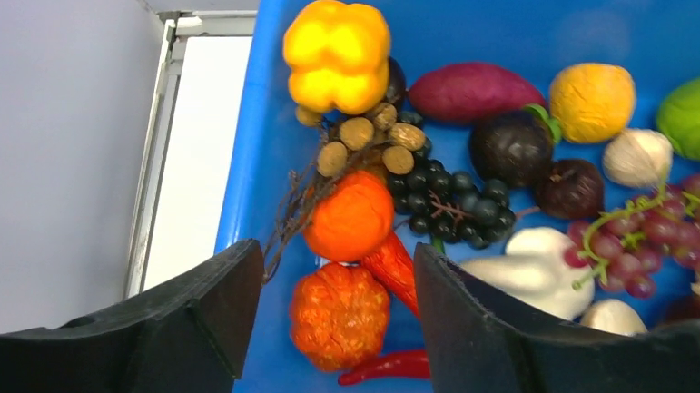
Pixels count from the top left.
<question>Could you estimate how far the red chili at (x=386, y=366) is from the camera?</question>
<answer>The camera depth at the red chili at (x=386, y=366) is 11.0in.</answer>
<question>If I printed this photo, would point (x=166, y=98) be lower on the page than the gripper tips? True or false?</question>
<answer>False.</answer>
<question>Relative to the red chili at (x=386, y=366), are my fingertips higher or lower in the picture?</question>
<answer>In the picture, the fingertips appear higher than the red chili at (x=386, y=366).</answer>
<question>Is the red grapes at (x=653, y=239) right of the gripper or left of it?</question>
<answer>Measured against the claw, the red grapes at (x=653, y=239) lie right.</answer>
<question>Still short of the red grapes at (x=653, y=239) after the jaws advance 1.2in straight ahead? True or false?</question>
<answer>True.</answer>
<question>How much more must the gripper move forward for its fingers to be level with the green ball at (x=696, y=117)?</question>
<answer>Along the gripper's pointing direction, the green ball at (x=696, y=117) lies ahead of the fingertips by 5.8in.</answer>
